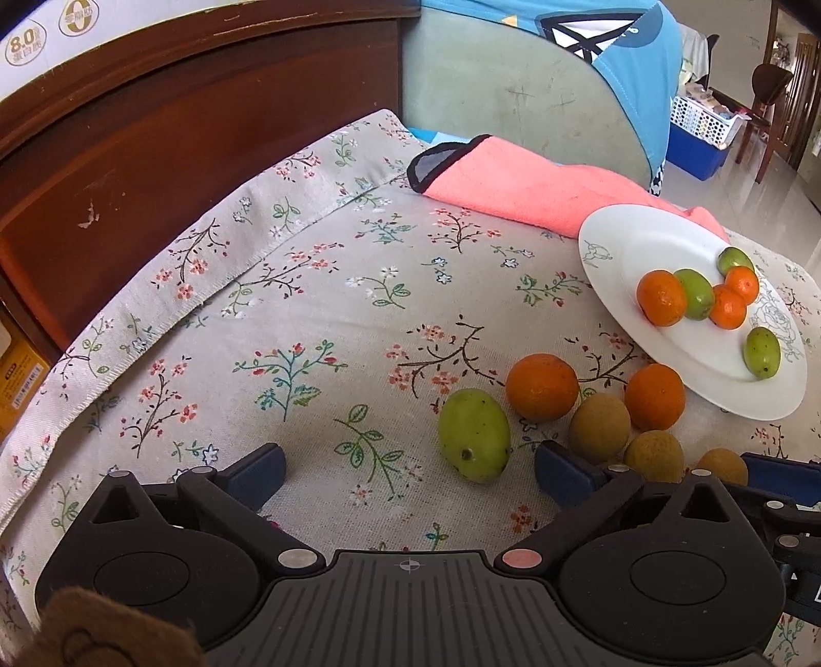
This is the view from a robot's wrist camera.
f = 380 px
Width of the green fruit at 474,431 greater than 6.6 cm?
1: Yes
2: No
2

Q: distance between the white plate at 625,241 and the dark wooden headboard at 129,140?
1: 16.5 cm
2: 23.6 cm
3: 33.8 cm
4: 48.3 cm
3

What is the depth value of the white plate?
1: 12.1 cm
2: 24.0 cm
2

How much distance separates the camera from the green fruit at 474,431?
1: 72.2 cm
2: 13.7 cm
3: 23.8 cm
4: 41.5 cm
2

